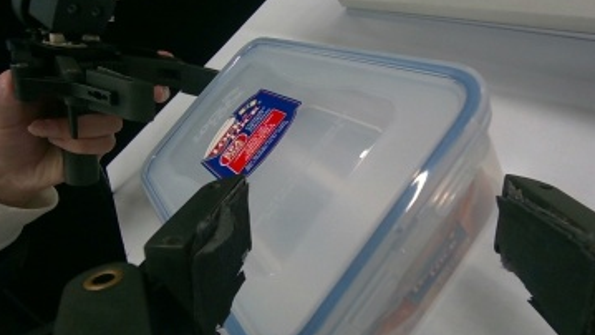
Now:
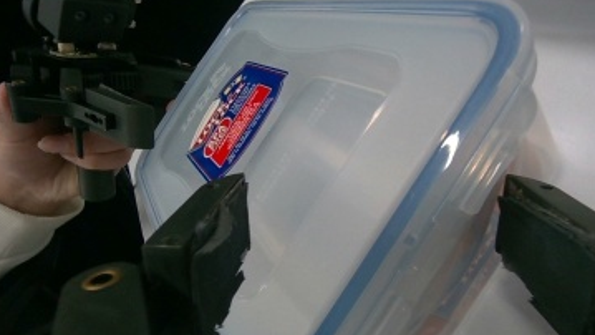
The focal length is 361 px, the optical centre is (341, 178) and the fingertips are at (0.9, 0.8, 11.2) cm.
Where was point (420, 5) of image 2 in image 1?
[410, 64]
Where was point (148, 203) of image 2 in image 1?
[155, 206]
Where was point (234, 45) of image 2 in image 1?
[246, 73]
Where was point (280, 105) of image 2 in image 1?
[294, 129]
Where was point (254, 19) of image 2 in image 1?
[264, 53]
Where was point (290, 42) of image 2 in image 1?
[301, 78]
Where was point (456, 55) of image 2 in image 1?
[436, 104]
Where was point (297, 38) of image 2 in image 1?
[308, 76]
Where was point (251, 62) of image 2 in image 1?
[265, 90]
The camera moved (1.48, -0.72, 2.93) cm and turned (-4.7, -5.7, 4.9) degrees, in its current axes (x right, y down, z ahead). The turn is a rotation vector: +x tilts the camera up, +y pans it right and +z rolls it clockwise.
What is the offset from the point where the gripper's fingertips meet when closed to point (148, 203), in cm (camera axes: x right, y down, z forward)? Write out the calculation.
Match in image 1: (155, 206)
Lens distortion: small
Corrected for the turn = (155, 206) rotated by (4.7, 5.7, -4.9) degrees = (201, 189)
Shift in x = 201 - 148 = 53 px
Pixels from centre = 201 - 341 = -140 px
Depth = (focal length * move right - pixels from centre * move ahead) / shift = (361 * 1.48 - (-140) * 2.93) / 53 = (534.28 - (-410.2)) / 53 = 944.48 / 53 = 17.8 cm
Right of the camera = (x - centre x) * depth / focal length = (148 - 341) * 17.8 / 361 = -9.5 cm
Down from the camera = (y - centre y) * depth / focal length = (203 - 178) * 17.8 / 361 = 1.2 cm
From the fingertips = (right, down, depth) - fingertips = (-9.5, 1.2, 17.8) - (0.9, 0.8, 11.2) = (-10.4, 0.4, 6.6) cm
Between the fingers? no
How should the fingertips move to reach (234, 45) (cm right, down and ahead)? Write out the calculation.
Match in image 1: (246, 73)
Lens distortion: small
Corrected for the turn = (246, 73) rotated by (4.7, 5.7, -4.9) degrees = (272, 50)
Shift in x = 272 - 234 = 38 px
Pixels from centre = 272 - 341 = -69 px
Depth = (focal length * move right - pixels from centre * move ahead) / shift = (361 * 1.48 - (-69) * 2.93) / 38 = (534.28 - (-202.17)) / 38 = 736.45 / 38 = 19.4 cm
Right of the camera = (x - centre x) * depth / focal length = (234 - 341) * 19.4 / 361 = -5.8 cm
Down from the camera = (y - centre y) * depth / focal length = (45 - 178) * 19.4 / 361 = -7.1 cm
From the fingertips = (right, down, depth) - fingertips = (-5.8, -7.1, 19.4) - (0.9, 0.8, 11.2) = (-6.7, -7.9, 8.2) cm
Between the fingers? no
